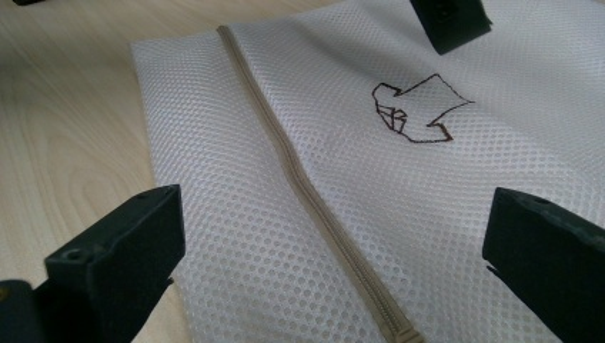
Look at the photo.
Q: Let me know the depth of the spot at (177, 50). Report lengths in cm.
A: 24.5 centimetres or so.
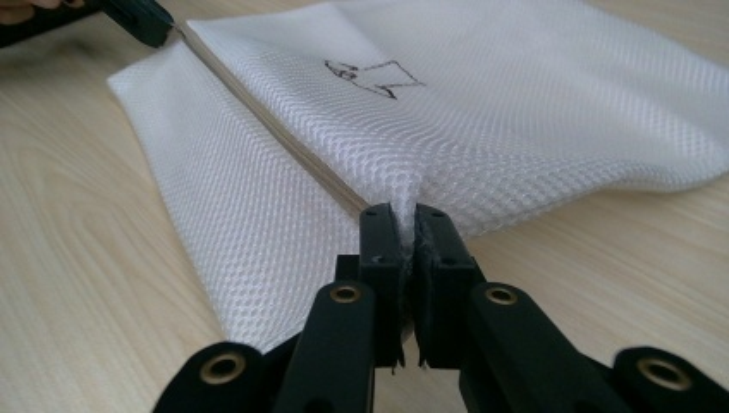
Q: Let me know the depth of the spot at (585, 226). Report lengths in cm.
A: 18.3 centimetres or so.
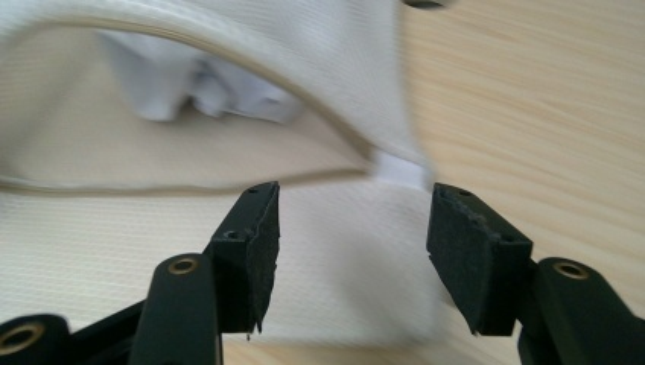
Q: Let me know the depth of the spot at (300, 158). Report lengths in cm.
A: 18.4 centimetres or so.
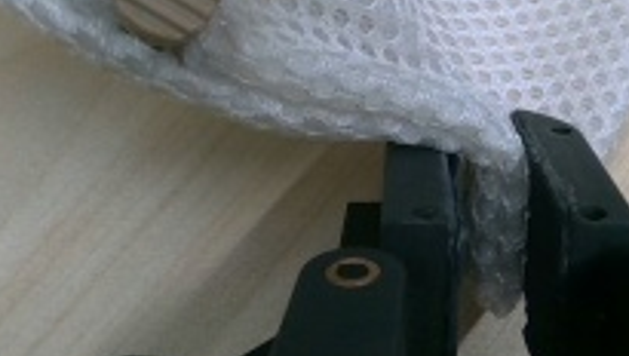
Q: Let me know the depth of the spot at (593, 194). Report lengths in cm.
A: 7.3 centimetres or so.
